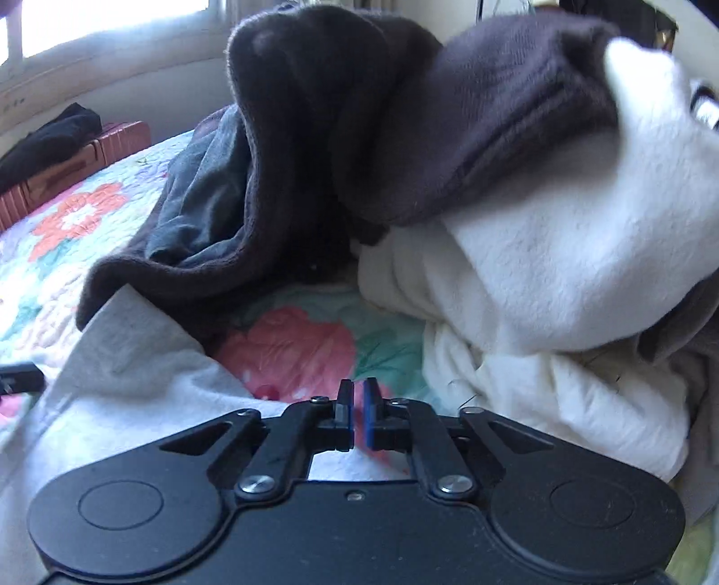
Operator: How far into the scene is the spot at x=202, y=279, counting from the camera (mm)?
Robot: Approx. 188 millimeters.
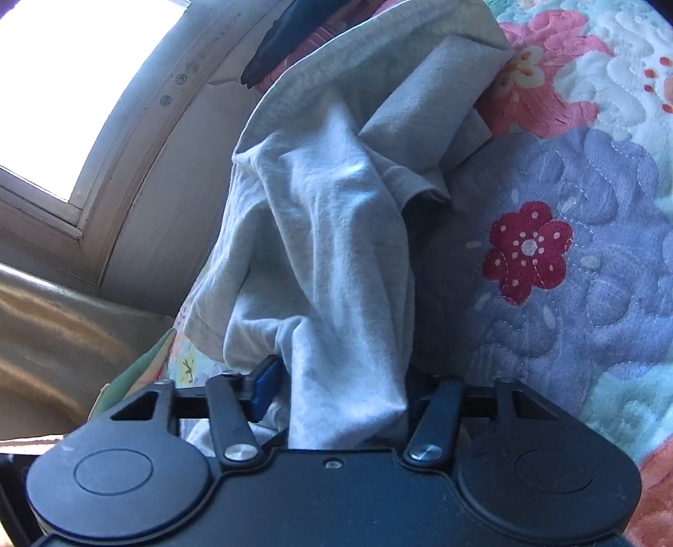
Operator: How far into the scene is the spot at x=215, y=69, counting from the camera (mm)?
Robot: Approx. 631 millimeters.
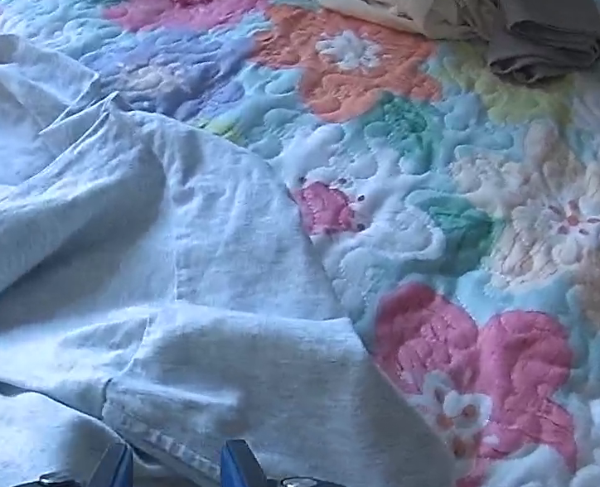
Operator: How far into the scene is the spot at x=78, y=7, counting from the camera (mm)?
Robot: Approx. 538 millimeters.
